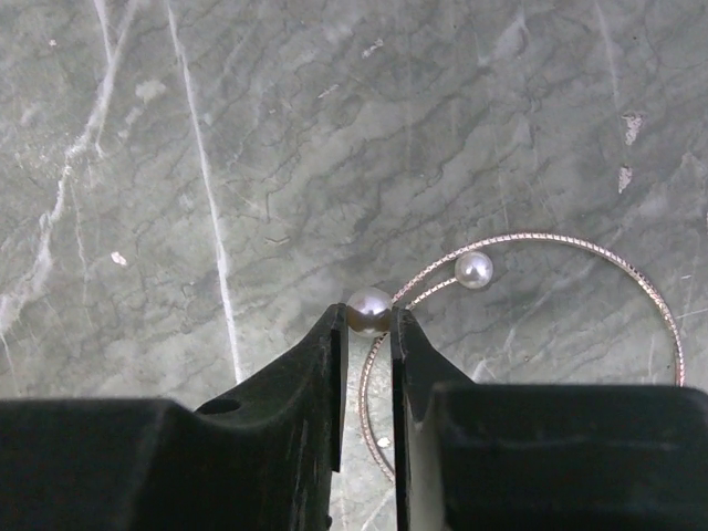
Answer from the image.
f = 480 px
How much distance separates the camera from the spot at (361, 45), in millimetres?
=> The depth is 137 mm.
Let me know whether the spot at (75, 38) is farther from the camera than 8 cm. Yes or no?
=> Yes.
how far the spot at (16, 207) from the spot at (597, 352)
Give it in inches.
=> Straight line: 7.6 in.
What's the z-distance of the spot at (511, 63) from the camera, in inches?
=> That's 5.3 in.
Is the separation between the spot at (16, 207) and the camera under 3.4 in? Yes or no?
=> No.
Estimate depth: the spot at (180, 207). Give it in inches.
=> Looks like 6.1 in.
